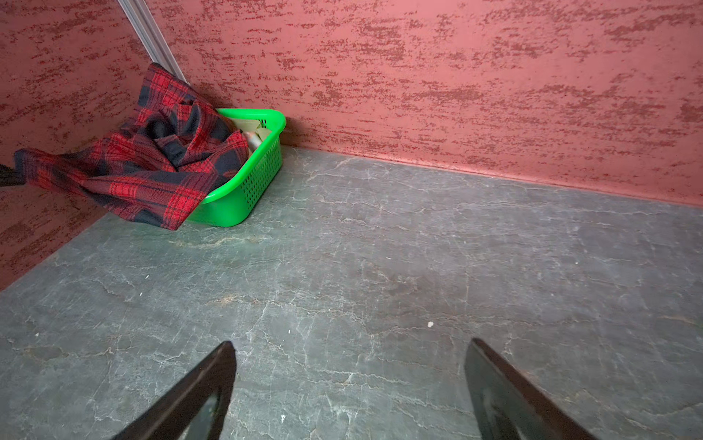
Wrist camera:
- Is the target, the plaid cloth seen at (135,188), left or right of where the fingers are?
- left
- In this wrist-cam shot, is the green perforated basket seen at (228,204) on the left or the right side of the fingers?
- left
- What's the along-axis gap between the gripper tips and the green perforated basket seen at (228,204), in cm? Roughly is fine.
- 30 cm
